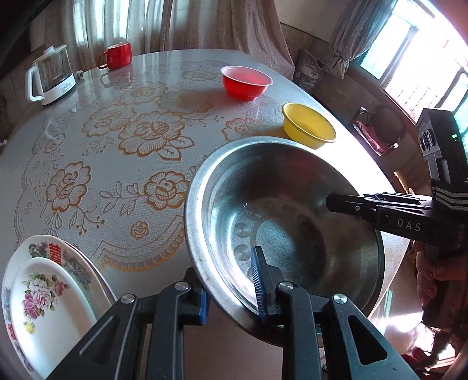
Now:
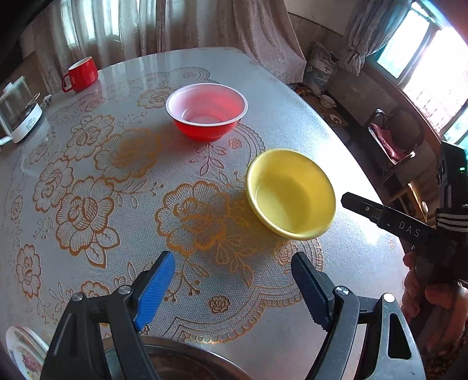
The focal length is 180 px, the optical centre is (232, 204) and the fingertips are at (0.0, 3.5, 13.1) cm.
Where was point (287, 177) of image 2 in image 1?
[304, 124]
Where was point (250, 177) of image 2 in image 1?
[285, 111]
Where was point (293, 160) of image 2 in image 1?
[308, 112]
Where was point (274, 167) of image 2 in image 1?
[296, 115]
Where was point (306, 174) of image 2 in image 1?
[316, 121]
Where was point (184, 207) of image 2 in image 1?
[241, 128]
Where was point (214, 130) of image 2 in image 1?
[256, 89]
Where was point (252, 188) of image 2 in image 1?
[287, 116]
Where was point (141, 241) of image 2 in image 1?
[212, 143]
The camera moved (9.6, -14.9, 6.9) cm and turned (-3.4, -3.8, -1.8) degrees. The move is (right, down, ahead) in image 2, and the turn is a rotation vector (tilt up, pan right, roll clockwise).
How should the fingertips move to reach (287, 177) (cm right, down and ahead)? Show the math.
In image 1: (304, 124)
Lens distortion: too large to triangulate
Depth by eye ≈ 23.7 cm
Right of the camera ≈ 7.5 cm
Down from the camera ≈ -3.7 cm
From the fingertips = (right, down, depth) - fingertips = (7.5, -3.7, 23.7) - (0.0, 3.5, 13.1) = (7.5, -7.2, 10.6) cm
If I closed now, would that point be between the fingertips? no
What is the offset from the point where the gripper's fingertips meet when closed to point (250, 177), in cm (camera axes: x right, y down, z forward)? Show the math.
In image 1: (285, 111)
Lens distortion: too large to triangulate
Depth by eye ≈ 18.9 cm
Right of the camera = (x - centre x) · depth / focal length = (250 - 232) · 18.9 / 180 = 1.9 cm
Down from the camera = (y - centre y) · depth / focal length = (177 - 204) · 18.9 / 180 = -2.8 cm
From the fingertips = (right, down, depth) - fingertips = (1.9, -2.8, 18.9) - (0.0, 3.5, 13.1) = (1.9, -6.3, 5.8) cm
If I closed now, would that point be between the fingertips? no
